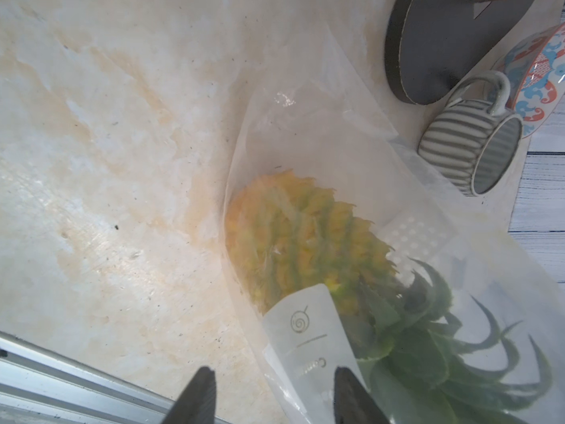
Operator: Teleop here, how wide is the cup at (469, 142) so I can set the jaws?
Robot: The real width of the cup at (469, 142) is roughly 9.9 cm.
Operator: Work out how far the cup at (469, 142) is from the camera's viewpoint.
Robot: The range from the camera to the cup at (469, 142) is 28.9 cm.
